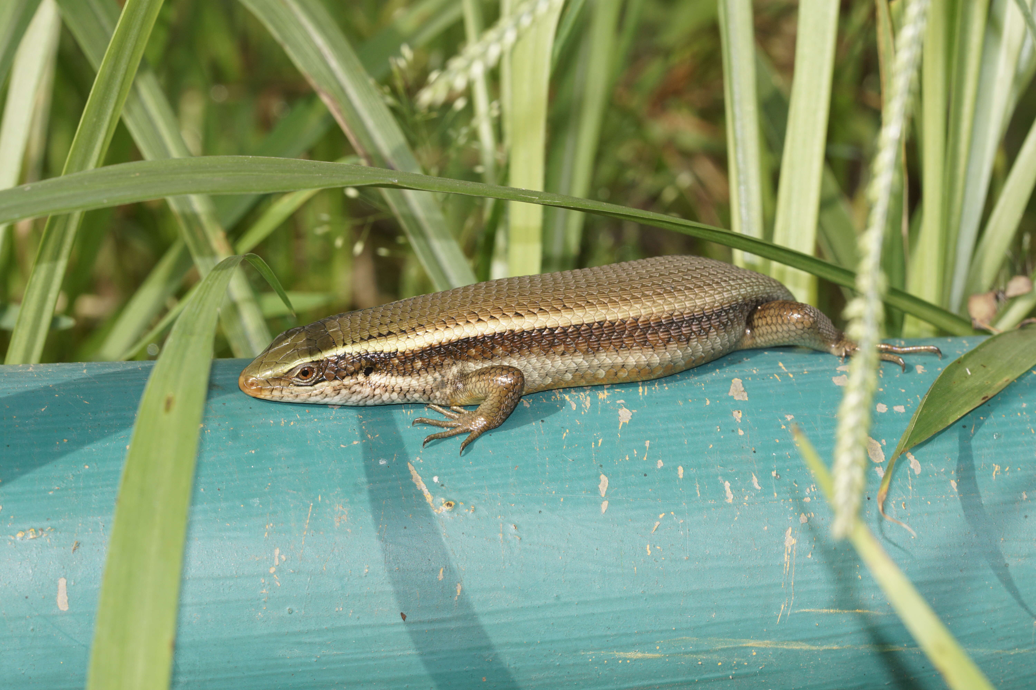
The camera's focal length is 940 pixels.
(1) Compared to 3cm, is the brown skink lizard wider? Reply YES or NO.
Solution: NO.
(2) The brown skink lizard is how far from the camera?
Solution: 14.1cm.
